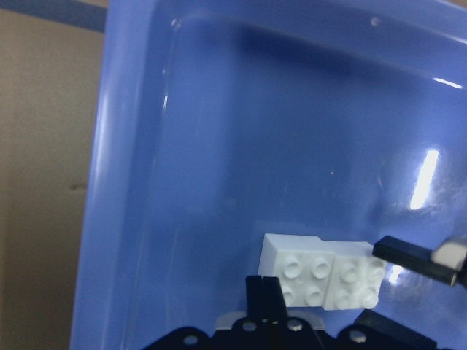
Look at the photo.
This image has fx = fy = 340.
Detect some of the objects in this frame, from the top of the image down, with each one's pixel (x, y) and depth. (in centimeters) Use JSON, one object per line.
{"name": "blue plastic tray", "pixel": [222, 125], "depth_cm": 15.8}
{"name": "white toy brick", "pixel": [311, 270], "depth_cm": 16.8}

